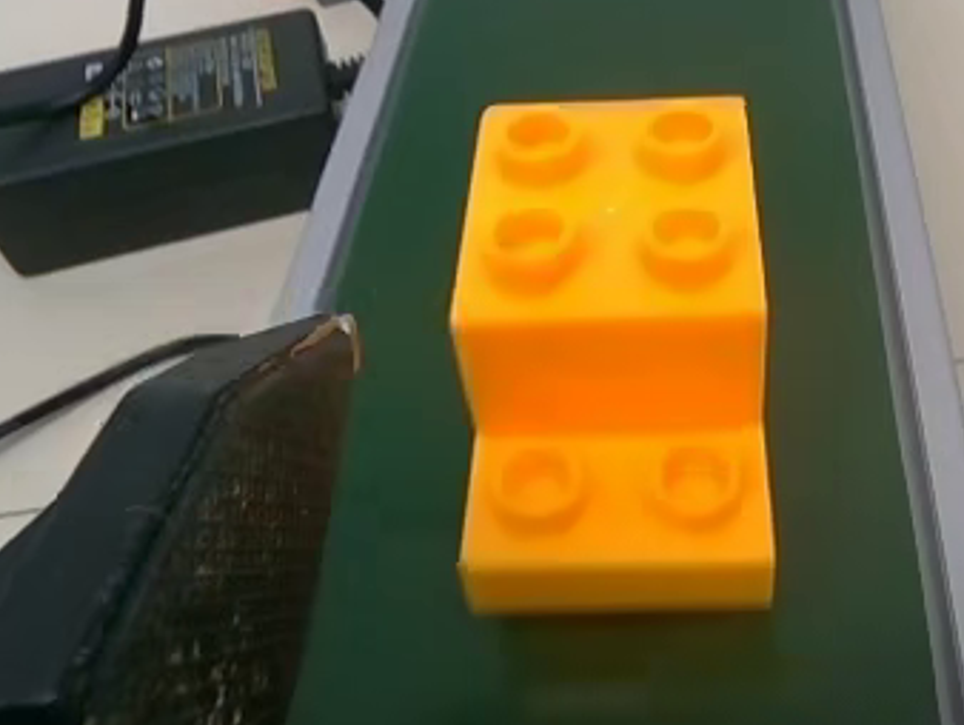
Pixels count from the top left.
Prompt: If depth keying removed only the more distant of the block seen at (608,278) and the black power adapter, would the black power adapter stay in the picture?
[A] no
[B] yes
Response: [A]

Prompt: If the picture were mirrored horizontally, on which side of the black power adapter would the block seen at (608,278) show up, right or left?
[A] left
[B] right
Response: [A]

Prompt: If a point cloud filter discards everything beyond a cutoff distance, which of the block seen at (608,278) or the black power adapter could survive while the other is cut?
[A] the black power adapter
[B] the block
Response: [B]

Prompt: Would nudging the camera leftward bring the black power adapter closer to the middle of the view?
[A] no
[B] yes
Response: [B]

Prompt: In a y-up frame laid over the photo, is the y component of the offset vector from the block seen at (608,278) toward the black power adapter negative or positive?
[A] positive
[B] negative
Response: [A]

